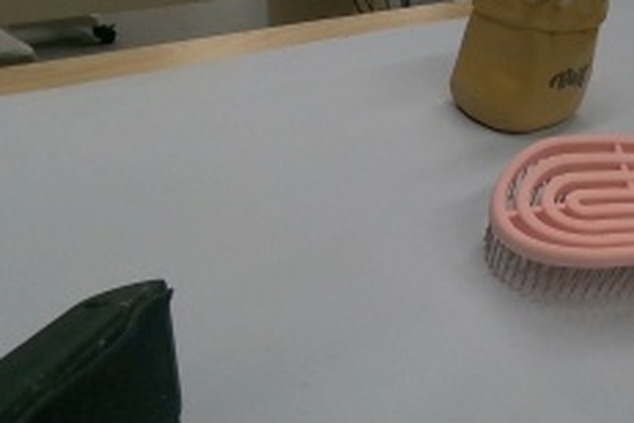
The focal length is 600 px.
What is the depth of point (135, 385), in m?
0.074
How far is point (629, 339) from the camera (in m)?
0.227
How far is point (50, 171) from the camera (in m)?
0.278
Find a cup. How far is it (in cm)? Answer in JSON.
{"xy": [528, 50], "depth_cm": 31.9}
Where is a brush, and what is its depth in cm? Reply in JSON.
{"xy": [632, 210], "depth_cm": 23.2}
